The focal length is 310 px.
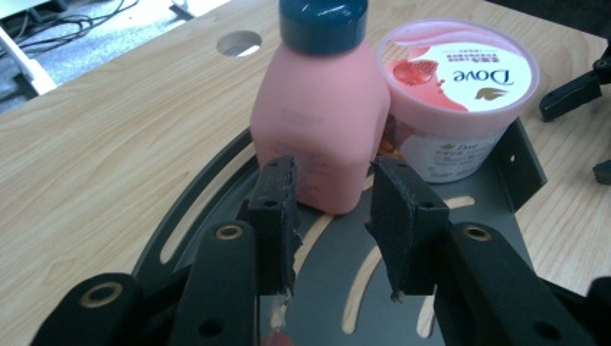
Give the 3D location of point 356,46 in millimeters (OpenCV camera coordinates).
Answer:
(22, -55, 137)

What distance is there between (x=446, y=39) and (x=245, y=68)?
0.622 ft

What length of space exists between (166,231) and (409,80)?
6.49 inches

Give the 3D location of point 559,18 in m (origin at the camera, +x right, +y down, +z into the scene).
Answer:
(0.784, -0.480, 0.959)

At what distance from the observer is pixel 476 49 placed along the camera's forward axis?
0.198 meters

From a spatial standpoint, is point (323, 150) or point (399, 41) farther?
point (399, 41)

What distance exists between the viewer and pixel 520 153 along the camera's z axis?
19.9 cm

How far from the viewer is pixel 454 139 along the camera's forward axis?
0.183 metres

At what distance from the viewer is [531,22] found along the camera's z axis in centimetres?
34.4

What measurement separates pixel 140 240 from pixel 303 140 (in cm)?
13.8

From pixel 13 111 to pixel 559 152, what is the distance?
1.554ft

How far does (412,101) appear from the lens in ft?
0.580

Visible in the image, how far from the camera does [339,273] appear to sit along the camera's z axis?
0.191 metres

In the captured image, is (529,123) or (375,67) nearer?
(375,67)

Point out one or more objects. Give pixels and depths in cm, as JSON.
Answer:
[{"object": "tub", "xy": [457, 87], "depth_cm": 17.9}, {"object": "bottle", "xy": [322, 108], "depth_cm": 14.3}]

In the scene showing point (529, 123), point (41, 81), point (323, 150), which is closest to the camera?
point (323, 150)

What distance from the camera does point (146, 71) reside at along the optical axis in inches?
12.57

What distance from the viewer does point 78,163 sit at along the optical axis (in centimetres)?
25.1
